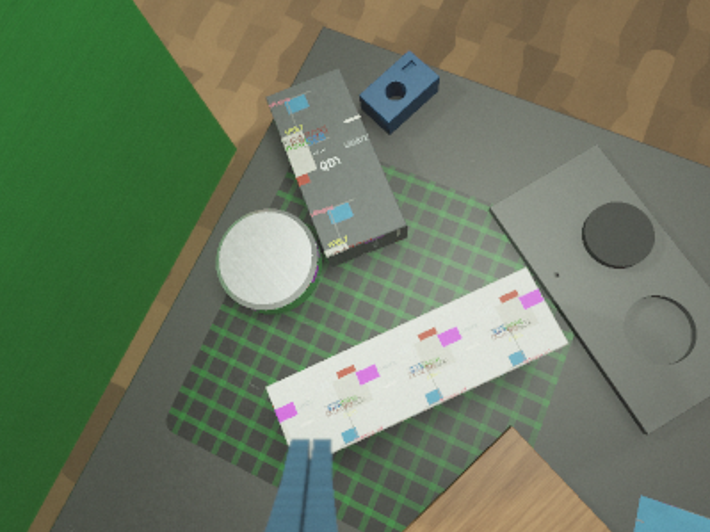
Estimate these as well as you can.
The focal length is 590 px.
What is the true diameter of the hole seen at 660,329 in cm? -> 5.3
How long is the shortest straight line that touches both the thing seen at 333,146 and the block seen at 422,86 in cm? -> 0.8
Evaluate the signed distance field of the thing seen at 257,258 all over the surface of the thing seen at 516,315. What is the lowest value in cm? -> 5.9
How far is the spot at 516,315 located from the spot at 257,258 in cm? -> 20.9
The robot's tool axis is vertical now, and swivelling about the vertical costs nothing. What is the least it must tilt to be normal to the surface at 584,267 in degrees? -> 1
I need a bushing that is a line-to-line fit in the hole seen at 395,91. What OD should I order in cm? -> 1.9
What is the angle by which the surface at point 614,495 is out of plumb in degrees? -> 90
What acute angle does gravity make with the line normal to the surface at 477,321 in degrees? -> 0
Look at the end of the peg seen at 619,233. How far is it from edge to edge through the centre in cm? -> 5.3
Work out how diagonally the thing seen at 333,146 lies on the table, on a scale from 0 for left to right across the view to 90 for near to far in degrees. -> 69
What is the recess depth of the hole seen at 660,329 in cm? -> 0.9
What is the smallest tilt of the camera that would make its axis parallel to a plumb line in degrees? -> 13
